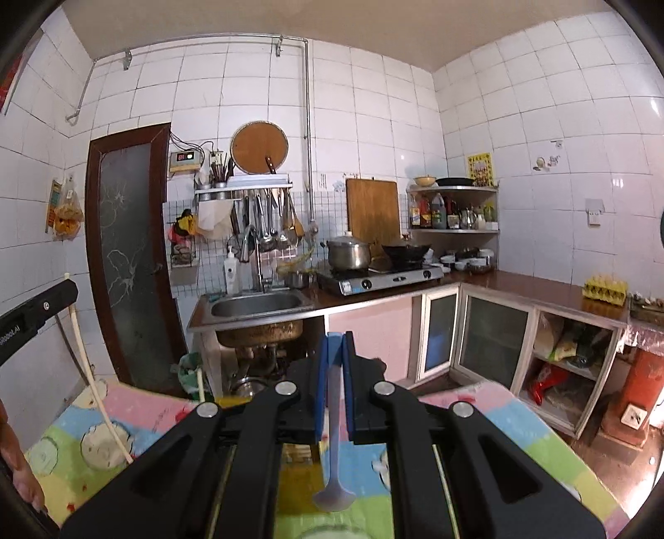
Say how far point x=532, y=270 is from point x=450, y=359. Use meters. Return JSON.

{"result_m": 0.89}

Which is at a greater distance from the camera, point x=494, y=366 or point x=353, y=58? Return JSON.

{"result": "point x=353, y=58"}

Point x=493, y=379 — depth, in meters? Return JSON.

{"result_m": 1.25}

